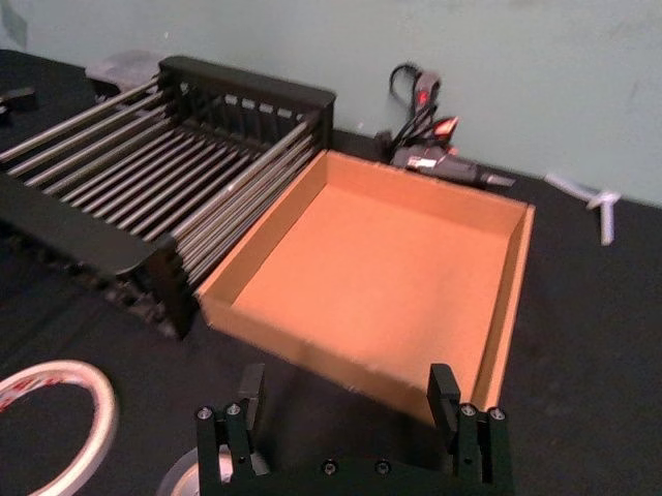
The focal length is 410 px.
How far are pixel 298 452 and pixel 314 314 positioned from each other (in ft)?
0.33

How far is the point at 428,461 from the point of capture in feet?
0.78

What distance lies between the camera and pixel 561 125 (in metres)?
0.39

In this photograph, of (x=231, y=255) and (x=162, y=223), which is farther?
(x=162, y=223)

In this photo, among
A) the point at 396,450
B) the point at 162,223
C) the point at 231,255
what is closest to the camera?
the point at 396,450

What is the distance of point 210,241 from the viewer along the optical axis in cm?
29.7

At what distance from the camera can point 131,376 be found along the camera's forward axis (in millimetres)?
277

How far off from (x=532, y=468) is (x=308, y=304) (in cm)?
18.1

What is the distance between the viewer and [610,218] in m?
0.39

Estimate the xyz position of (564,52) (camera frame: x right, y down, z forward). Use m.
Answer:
(0.202, -0.177, 0.353)

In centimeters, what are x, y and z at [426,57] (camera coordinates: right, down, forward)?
(9.4, -20.0, 41.0)

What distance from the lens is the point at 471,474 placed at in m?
0.14

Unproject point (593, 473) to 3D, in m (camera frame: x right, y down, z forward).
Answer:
(0.150, 0.127, 0.234)

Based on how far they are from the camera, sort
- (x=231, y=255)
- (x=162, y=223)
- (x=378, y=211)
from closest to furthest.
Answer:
(x=231, y=255) < (x=162, y=223) < (x=378, y=211)

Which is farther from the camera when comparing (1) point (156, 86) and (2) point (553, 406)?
(1) point (156, 86)

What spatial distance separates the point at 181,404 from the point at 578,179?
42.5 centimetres

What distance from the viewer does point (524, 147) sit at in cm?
42.3

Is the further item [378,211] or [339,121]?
[339,121]

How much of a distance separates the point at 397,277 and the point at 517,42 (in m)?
0.24

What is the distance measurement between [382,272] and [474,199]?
4.24 inches

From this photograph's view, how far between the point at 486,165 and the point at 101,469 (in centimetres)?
44.0

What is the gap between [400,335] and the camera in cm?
30.0

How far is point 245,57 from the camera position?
1.685 feet
